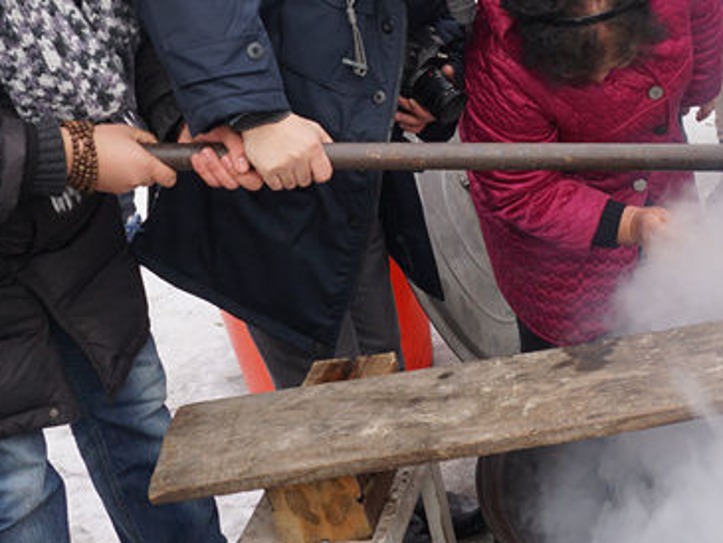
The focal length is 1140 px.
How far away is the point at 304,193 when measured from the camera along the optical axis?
2.77 metres

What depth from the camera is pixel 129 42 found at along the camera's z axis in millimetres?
2542

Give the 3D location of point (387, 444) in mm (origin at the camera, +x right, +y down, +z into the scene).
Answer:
(56, 334, 2295)

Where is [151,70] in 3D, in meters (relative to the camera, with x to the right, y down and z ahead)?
(-0.47, -0.46, 2.69)

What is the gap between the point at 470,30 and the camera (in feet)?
9.61

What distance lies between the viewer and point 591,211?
279 centimetres

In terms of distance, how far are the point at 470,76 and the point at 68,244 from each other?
1.05m

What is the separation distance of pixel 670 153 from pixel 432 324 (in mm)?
2016

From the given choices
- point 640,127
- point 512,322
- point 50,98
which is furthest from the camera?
point 512,322

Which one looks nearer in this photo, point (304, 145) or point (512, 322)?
point (304, 145)

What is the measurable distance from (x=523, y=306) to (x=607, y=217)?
1.60 feet

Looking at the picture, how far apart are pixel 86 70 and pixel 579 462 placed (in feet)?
4.63

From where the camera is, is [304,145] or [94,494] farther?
[94,494]

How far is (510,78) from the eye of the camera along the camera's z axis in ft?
9.02

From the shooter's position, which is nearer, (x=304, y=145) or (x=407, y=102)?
(x=304, y=145)

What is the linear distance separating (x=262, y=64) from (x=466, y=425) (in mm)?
849

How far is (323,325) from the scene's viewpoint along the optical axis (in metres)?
2.95

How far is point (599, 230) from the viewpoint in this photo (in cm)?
280

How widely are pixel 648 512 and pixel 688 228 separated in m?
0.70

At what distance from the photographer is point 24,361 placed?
2547 mm

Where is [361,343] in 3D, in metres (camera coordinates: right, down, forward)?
(0.01, 0.19, 3.16)

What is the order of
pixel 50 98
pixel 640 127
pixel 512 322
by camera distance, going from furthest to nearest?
pixel 512 322
pixel 640 127
pixel 50 98

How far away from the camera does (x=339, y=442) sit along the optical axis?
2356 mm
